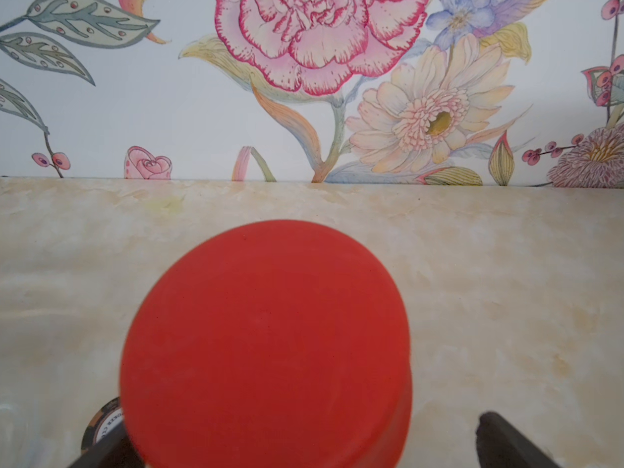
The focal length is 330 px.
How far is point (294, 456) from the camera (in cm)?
5.7
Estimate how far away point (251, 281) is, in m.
0.078
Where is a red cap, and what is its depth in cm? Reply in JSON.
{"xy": [267, 373], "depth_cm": 6.5}
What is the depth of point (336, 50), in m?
0.261
